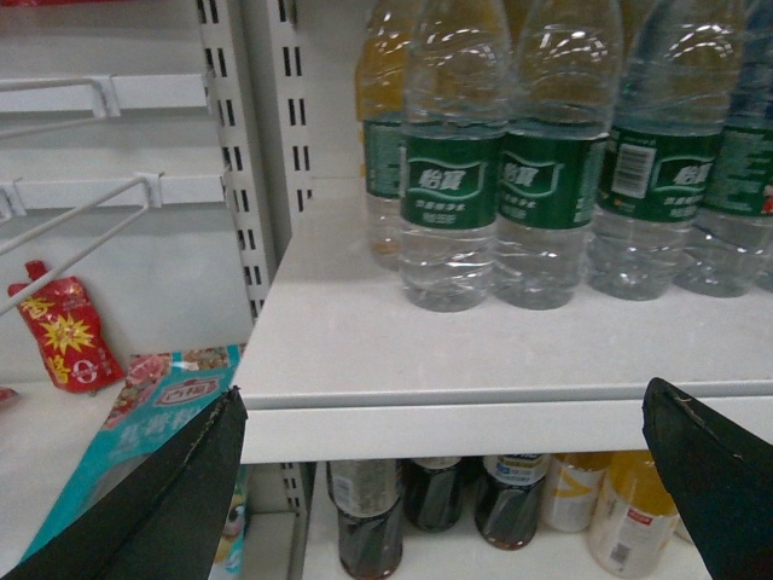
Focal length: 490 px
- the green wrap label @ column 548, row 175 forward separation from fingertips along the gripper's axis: 209 mm.
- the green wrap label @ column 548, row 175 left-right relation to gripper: Right.
